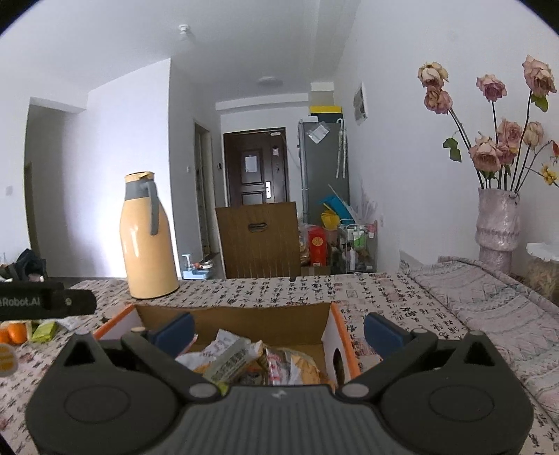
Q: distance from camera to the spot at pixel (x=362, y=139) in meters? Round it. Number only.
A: 2.1
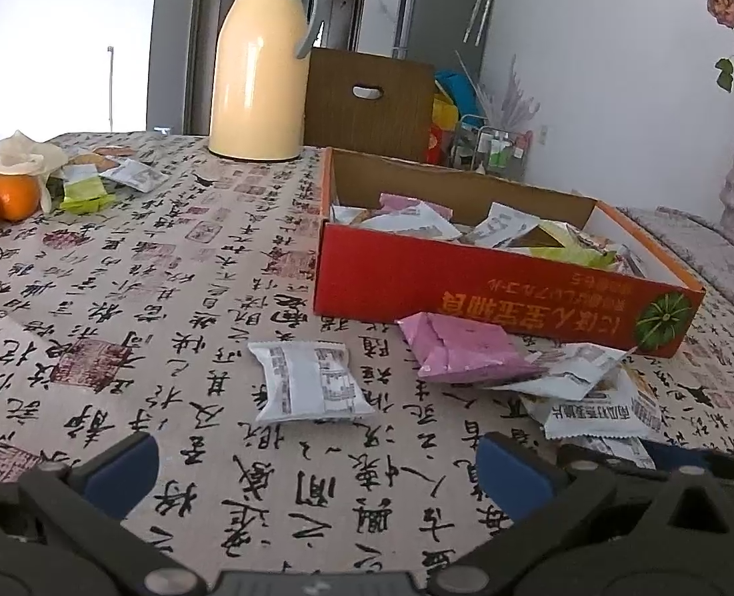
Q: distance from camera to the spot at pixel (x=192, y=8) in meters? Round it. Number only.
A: 3.0
